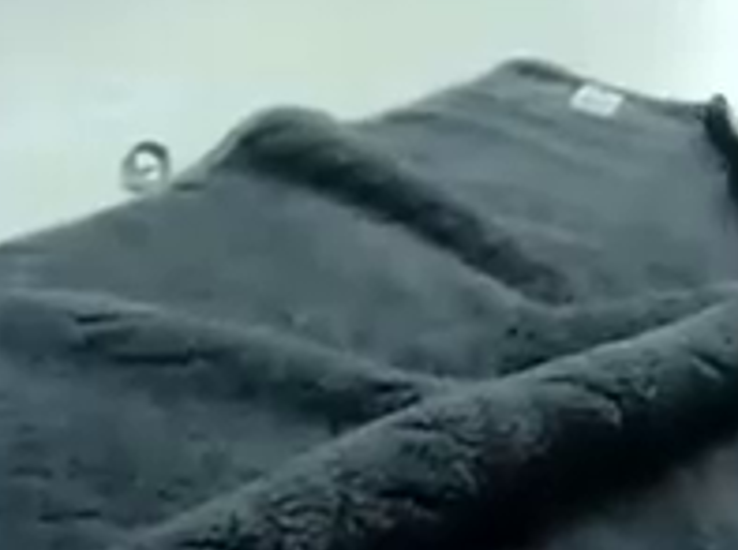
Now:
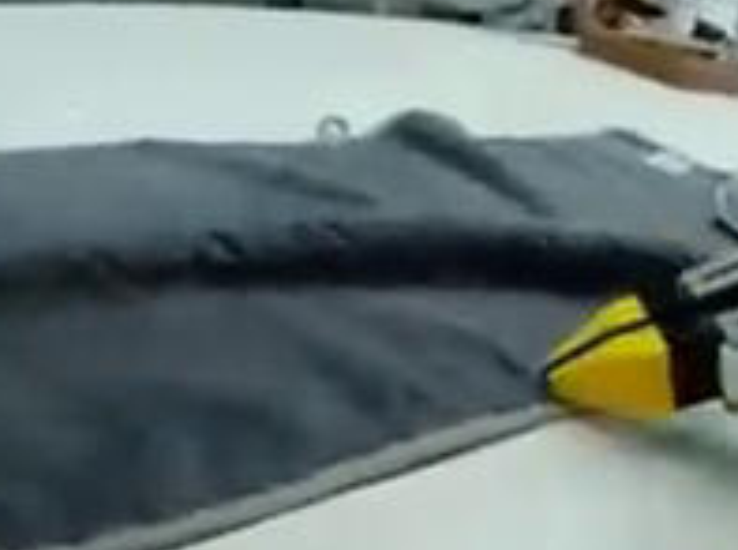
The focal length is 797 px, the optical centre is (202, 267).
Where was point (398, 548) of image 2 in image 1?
out of view
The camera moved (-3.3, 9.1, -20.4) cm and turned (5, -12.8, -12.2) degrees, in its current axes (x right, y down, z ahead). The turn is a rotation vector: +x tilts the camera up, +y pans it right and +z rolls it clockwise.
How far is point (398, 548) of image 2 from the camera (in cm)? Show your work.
In image 1: out of view, so can't triangulate
Depth ~ 20.2 cm
